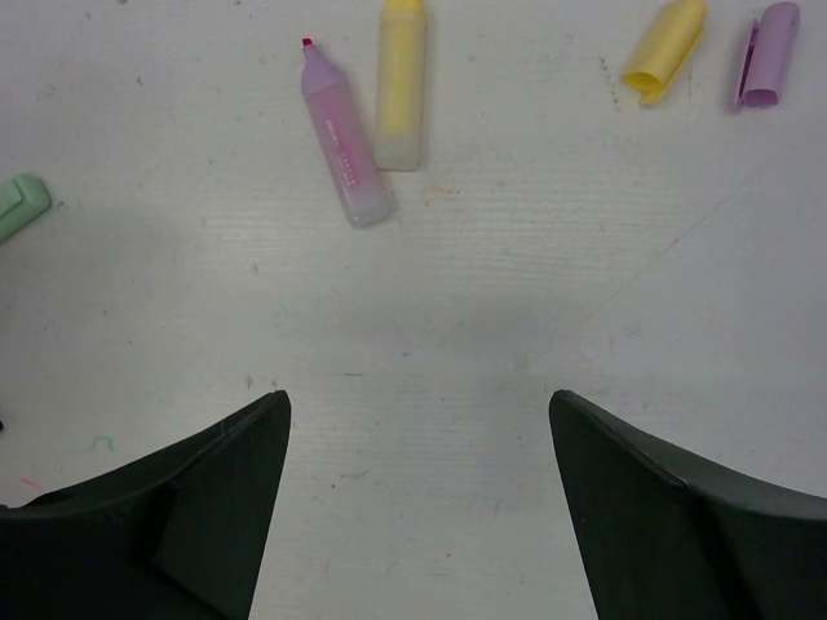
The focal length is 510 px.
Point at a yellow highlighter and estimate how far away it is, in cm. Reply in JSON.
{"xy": [401, 91], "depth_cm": 25.6}
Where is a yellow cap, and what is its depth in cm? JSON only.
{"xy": [666, 49], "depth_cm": 22.9}
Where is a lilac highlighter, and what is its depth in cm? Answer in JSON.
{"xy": [343, 149], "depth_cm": 26.2}
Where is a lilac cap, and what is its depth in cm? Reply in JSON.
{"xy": [765, 54], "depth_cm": 22.4}
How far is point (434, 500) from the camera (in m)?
0.283
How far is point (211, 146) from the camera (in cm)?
28.7
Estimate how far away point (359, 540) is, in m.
0.291
